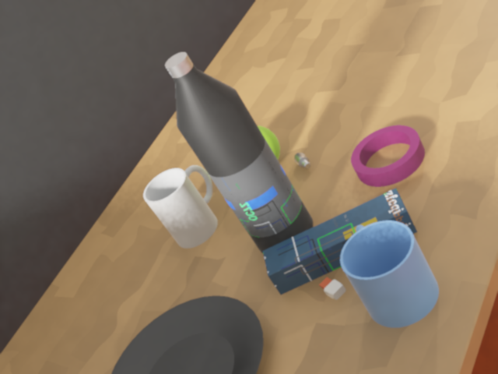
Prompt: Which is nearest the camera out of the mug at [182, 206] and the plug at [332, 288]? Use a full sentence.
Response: Comparing the mug at [182, 206] with the plug at [332, 288], the nearer to the camera is the plug.

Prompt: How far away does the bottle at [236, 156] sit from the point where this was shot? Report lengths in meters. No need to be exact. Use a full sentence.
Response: The picture puts the bottle at [236, 156] at a depth of 1.00 meters.

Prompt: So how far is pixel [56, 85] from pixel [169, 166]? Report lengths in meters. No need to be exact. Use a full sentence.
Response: The Euclidean distance from pixel [56, 85] to pixel [169, 166] measures 0.27 meters.

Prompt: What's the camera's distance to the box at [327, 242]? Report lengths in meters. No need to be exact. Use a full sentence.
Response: Relative to the camera, the box at [327, 242] sits at a depth of 1.02 meters.

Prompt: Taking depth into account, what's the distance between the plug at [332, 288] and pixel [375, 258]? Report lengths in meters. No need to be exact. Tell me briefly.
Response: Straight-line distance, the plug at [332, 288] to pixel [375, 258]: 0.07 meters.

